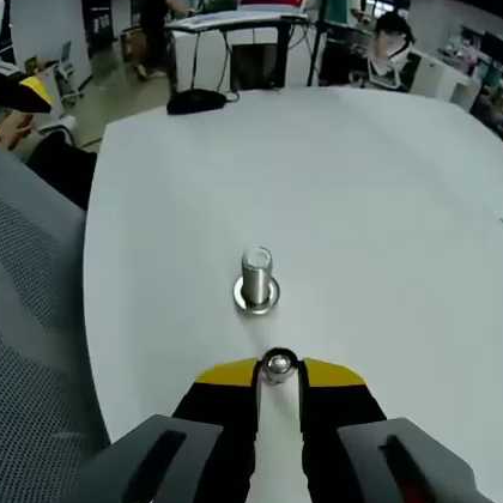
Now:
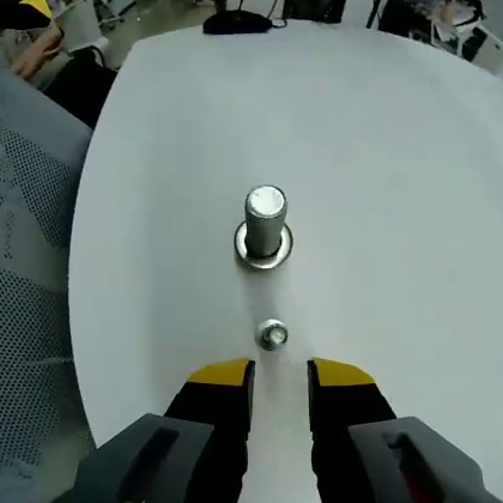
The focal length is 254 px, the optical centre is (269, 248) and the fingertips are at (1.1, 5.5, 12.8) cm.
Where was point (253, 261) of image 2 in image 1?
[250, 308]
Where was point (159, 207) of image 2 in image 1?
[161, 274]
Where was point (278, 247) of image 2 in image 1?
[268, 295]
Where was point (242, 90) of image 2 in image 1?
[213, 166]
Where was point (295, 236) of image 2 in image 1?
[280, 286]
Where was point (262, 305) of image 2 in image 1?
[262, 345]
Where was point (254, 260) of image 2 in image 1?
[251, 307]
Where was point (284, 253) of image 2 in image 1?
[273, 300]
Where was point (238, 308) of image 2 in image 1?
[243, 349]
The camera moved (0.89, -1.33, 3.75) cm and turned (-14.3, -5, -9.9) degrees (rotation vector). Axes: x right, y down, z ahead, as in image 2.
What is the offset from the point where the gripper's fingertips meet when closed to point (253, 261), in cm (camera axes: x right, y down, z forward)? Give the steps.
Match in image 1: (250, 308)
Lens distortion: too large to triangulate
Depth ≈ 16.1 cm
Right of the camera = (x - centre x) × depth / focal length = (253 - 269) × 16.1 / 254 = -1.0 cm
Down from the camera = (y - centre y) × depth / focal length = (261 - 248) × 16.1 / 254 = 0.8 cm
From the fingertips = (right, down, depth) - fingertips = (-1.0, 0.8, 16.1) - (1.1, 5.5, 12.8) = (-2.1, -4.7, 3.3) cm
Is that point where the fingertips would close? no
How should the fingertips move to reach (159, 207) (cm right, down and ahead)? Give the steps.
Match in image 1: (161, 274)
Lens distortion: small
Corrected for the turn = (161, 274) rotated by (14.3, 5, 9.9) degrees = (188, 194)
Shift in x = 188 - 159 = 29 px
Pixels from centre = 188 - 269 = -81 px
Depth = (focal length × move right - pixels from centre × move ahead) / shift = (254 × 0.89 - (-81) × 3.75) / 29 = (226.06 - (-303.75)) / 29 = 529.81 / 29 = 18.3 cm
Right of the camera ≈ -8.6 cm
Down from the camera ≈ -3.2 cm
From the fingertips = (right, down, depth) - fingertips = (-8.6, -3.2, 18.3) - (1.1, 5.5, 12.8) = (-9.7, -8.7, 5.5) cm
Is that point where the fingertips would close? no
